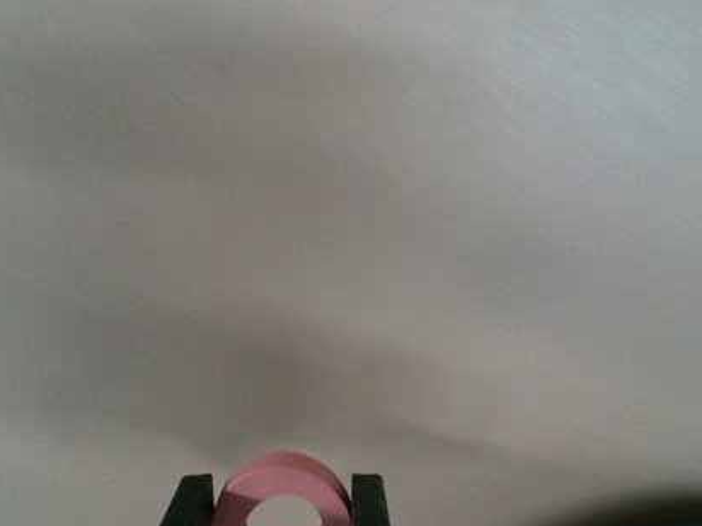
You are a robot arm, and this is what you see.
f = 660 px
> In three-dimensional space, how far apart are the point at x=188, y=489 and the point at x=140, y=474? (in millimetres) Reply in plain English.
It comes to 70 millimeters.
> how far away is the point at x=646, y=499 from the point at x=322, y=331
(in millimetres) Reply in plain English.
113 millimeters
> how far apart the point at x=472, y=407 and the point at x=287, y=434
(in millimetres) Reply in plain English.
Looks like 57 millimeters.
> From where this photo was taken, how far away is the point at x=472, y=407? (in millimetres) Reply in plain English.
About 197 millimeters from the camera.
